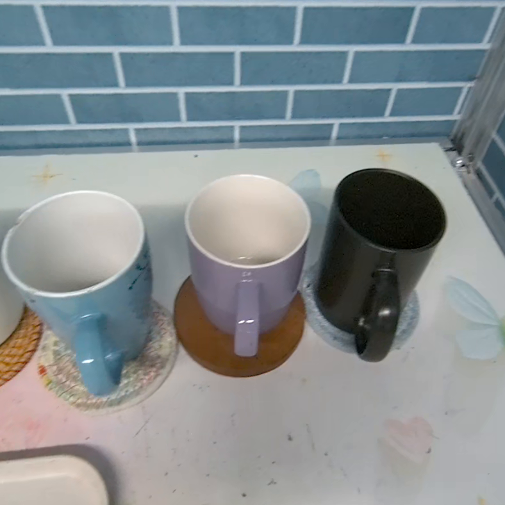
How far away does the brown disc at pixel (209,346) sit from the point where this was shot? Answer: 34.6 centimeters
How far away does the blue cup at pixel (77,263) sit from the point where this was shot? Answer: 31.5 centimeters
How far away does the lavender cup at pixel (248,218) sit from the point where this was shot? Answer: 34.7 centimeters
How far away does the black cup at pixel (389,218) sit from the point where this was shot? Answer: 35.3 centimeters
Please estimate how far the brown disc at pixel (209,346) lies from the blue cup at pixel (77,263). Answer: 11.5 centimeters
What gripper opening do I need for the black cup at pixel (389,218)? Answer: 7.2 centimeters
